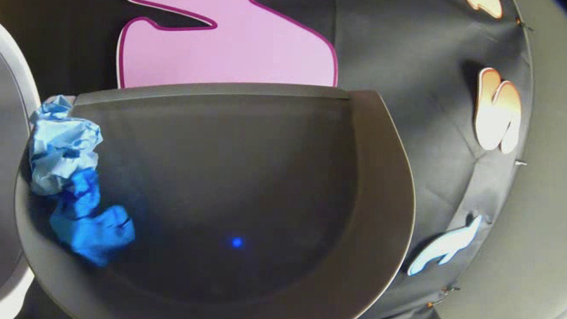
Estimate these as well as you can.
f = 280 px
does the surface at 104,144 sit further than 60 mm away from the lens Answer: yes
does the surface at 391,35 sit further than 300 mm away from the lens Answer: yes
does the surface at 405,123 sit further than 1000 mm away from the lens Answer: no
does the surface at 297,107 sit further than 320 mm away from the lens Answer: no
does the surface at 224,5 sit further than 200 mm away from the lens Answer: yes
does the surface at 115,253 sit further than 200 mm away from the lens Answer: no
